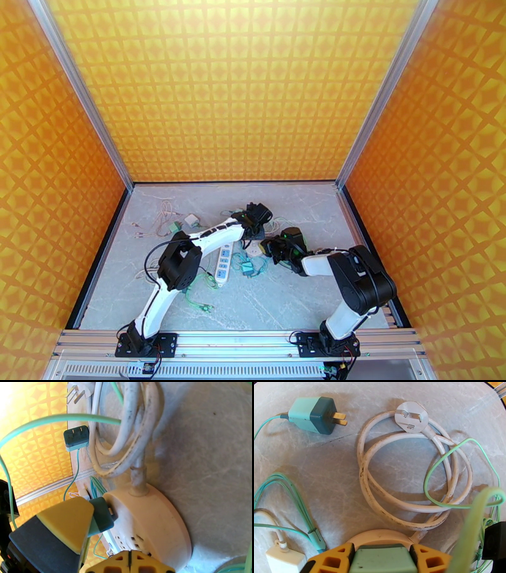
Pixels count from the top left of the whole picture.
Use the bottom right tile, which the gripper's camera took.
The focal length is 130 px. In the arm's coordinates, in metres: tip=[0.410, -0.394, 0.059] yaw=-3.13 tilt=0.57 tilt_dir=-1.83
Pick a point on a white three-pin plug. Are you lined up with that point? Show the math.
White three-pin plug: pixel (411, 416)
Spot straight below the gripper: (384, 547)
Gap right in the picture ≈ 0.039 m
Gap up in the picture ≈ 0.128 m
Picture right, in the arm's axes = (cos(yaw), sin(yaw)) = (cos(-3.13), sin(-3.13)) = (-1.000, -0.012)
Picture up, in the arm's axes = (-sin(yaw), cos(yaw)) = (0.012, -1.000)
Move = gap right × picture right + gap up × picture up = 0.039 × (-1.000, -0.012) + 0.128 × (0.012, -1.000) = (-0.037, -0.128) m
Target = tip + move = (0.410, -0.394) + (-0.037, -0.128) = (0.373, -0.522) m
Distance to move = √((-0.037)² + (-0.128)²) = 0.133 m
Lined up (within 0.02 m)? 0.133 ≥ 0.02, so no
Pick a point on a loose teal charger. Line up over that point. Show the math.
Loose teal charger: pixel (314, 414)
Spot straight below the gripper: (384, 547)
Gap right in the picture ≈ -0.061 m
Gap up in the picture ≈ 0.106 m
Picture right, in the arm's axes = (cos(yaw), sin(yaw)) = (cos(-3.13), sin(-3.13)) = (-1.000, -0.012)
Picture up, in the arm's axes = (-sin(yaw), cos(yaw)) = (0.012, -1.000)
Move = gap right × picture right + gap up × picture up = -0.061 × (-1.000, -0.012) + 0.106 × (0.012, -1.000) = (0.062, -0.105) m
Target = tip + move = (0.410, -0.394) + (0.062, -0.105) = (0.472, -0.499) m
Distance to move = √(0.062² + (-0.105)²) = 0.122 m
Lined up before the move (within 0.02 m)? 0.122 ≥ 0.02, so no
